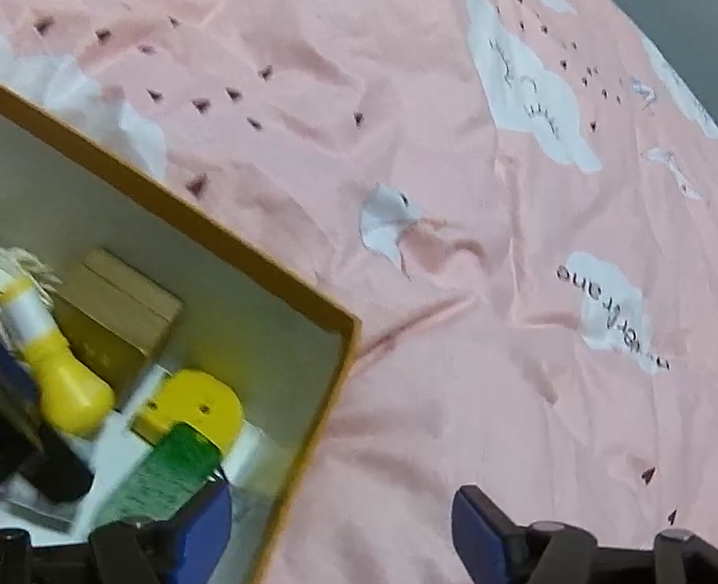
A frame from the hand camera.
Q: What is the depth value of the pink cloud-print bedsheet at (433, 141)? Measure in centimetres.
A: It's about 50.1 cm away.
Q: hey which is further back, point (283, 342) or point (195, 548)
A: Looks like point (283, 342).
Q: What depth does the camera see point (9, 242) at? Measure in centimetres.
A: It's 30.5 cm away.
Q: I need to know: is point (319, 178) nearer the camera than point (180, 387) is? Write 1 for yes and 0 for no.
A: 0
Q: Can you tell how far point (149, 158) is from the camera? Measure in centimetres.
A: 33.1 cm or so.
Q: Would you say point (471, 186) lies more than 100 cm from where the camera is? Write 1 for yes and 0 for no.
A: 0
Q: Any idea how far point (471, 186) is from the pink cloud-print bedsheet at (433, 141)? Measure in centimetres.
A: Looks like 5.1 cm.
